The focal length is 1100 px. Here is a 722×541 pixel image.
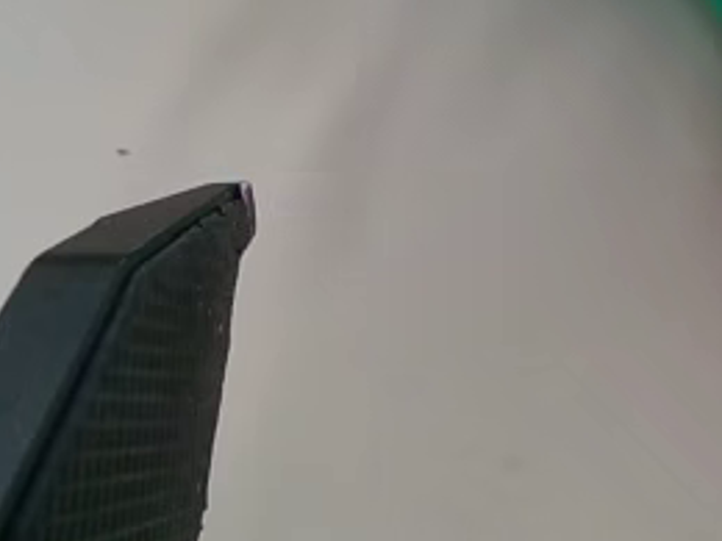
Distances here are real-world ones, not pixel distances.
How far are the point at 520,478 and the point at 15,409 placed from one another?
0.426 feet

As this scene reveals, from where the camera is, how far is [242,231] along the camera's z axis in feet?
0.350

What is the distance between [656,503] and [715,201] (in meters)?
0.062

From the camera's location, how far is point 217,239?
3.90 inches

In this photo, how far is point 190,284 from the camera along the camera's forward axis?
0.091 metres

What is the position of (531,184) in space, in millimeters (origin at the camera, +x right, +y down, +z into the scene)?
(34, -17, 216)

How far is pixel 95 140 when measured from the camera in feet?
0.752

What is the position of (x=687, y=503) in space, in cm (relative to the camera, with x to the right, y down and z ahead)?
(5.5, 3.9, 18.4)

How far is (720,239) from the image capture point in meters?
0.206

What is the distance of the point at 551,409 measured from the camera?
0.633ft

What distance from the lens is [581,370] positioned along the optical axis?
0.643ft

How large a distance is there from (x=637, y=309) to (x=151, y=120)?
10.5 centimetres

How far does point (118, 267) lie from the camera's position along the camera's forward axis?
0.266ft

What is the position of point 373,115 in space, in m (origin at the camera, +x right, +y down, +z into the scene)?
(0.003, -0.032, 0.227)

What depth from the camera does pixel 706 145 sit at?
216 mm

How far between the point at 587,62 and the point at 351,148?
5.4 centimetres
